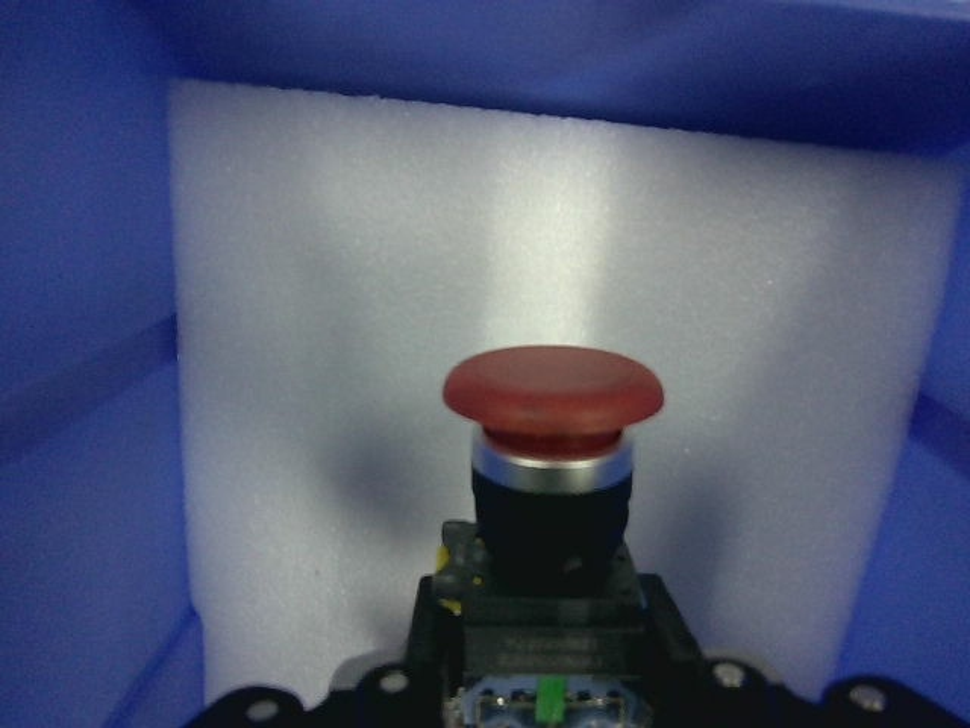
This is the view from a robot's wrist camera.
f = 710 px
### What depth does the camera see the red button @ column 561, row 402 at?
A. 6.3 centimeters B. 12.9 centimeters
B

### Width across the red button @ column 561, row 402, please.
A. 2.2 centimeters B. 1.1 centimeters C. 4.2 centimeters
C

